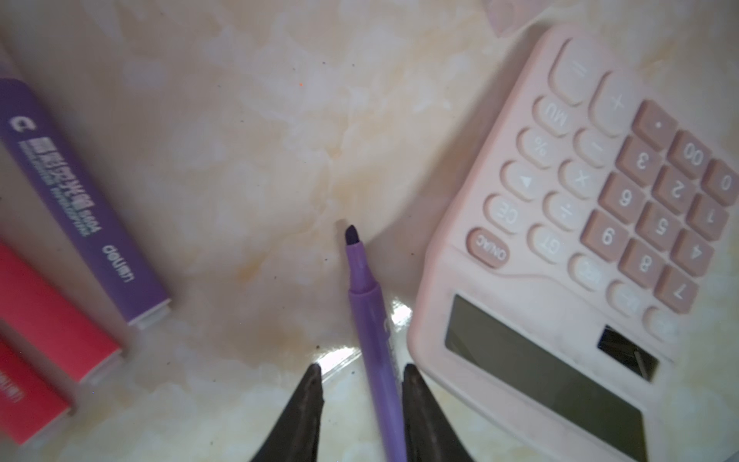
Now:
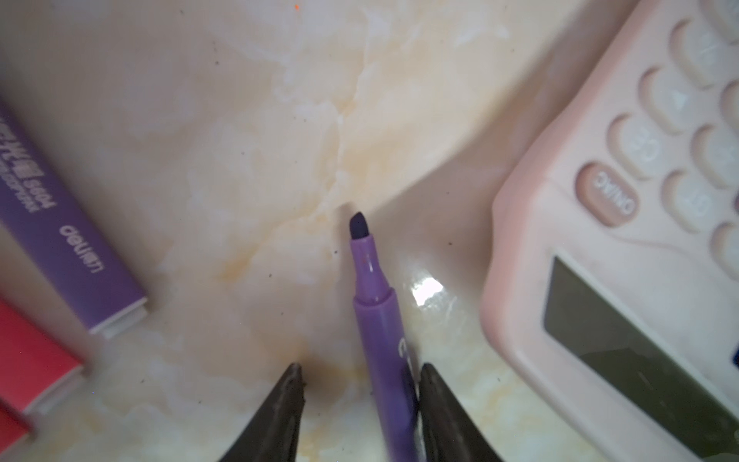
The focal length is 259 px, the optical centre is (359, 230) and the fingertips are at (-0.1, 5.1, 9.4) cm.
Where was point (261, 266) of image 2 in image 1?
[268, 270]
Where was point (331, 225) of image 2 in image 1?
[323, 238]
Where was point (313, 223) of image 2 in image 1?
[309, 237]
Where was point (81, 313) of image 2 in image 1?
[121, 309]
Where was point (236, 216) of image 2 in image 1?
[250, 232]
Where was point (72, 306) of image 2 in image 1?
[116, 303]
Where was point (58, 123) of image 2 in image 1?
[116, 164]
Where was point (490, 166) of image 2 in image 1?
[439, 197]
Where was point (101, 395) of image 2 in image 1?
[134, 375]
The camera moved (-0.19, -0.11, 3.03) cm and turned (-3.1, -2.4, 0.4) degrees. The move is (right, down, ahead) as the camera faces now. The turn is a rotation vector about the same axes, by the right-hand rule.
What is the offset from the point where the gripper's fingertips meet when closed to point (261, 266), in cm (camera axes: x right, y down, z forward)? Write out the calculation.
Same point in image 1: (268, 270)
Lens distortion: small
Corrected for the turn = (268, 270) rotated by (3.1, 2.4, -0.4) degrees = (281, 256)
Parallax in x = 281 - 261 = 20 px
Pixels from centre = 281 - 359 = -78 px
Depth = (focal length × move right - pixels from centre × move ahead) / parallax = (259 × (-0.19) - (-78) × 3.03) / 20 = (-49.21 - (-236.34)) / 20 = 187.13 / 20 = 9.4 cm
Right of the camera = (x - centre x) × depth / focal length = (261 - 359) × 9.4 / 259 = -3.6 cm
Down from the camera = (y - centre y) × depth / focal length = (266 - 230) × 9.4 / 259 = 1.3 cm
Offset = (right, down, depth) - fingertips = (-3.6, 1.3, 9.4) - (-0.1, 5.1, 9.4) = (-3.5, -3.8, 0.0) cm
Between the fingers? no
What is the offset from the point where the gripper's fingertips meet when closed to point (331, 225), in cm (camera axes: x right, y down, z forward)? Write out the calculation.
Same point in image 1: (323, 238)
Lens distortion: small
Corrected for the turn = (323, 238) rotated by (3.1, 2.4, -0.4) degrees = (334, 224)
Parallax in x = 334 - 331 = 3 px, too small to triangulate
Depth by eye ≈ 9.0 cm
Right of the camera = (x - centre x) × depth / focal length = (331 - 359) × 9.0 / 259 = -1.0 cm
Down from the camera = (y - centre y) × depth / focal length = (225 - 230) × 9.0 / 259 = -0.2 cm
Offset = (right, down, depth) - fingertips = (-1.0, -0.2, 9.0) - (-0.1, 5.1, 9.4) = (-0.9, -5.3, -0.4) cm
Between the fingers? no
